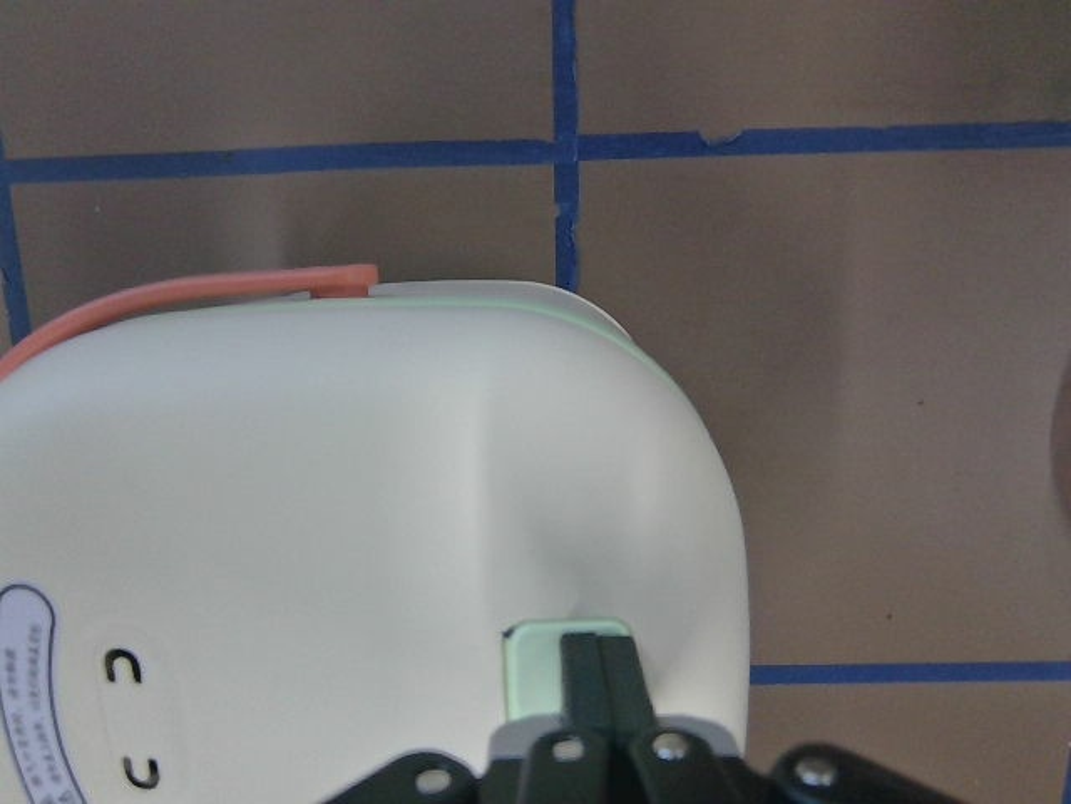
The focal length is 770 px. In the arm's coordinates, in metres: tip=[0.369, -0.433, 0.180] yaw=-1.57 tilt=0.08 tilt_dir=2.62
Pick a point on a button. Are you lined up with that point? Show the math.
Button: at (539, 659)
Spot straight below the gripper: (584, 464)
Error right in the image: about -0.012 m
Error up in the image: about 0.005 m (as if seen from straight overhead; perspective puts the point's pixel below the landing spot)
Image right, in the arm's axes = (cos(yaw), sin(yaw)) = (cos(-1.57), sin(-1.57)) = (0.001, -1.000)
Image up, in the arm's axes = (-sin(yaw), cos(yaw)) = (1.000, 0.001)
Move = error right * image right + error up * image up = -0.012 * (0.001, -1.000) + 0.005 * (1.000, 0.001) = (0.005, 0.012) m
Goal = tip + move = (0.369, -0.433) + (0.005, 0.012) = (0.374, -0.421) m
Length of the move = sqrt(0.005^2 + 0.012^2) = 0.013 m
Lined up (within 0.02 m)? 0.013 < 0.02, so yes
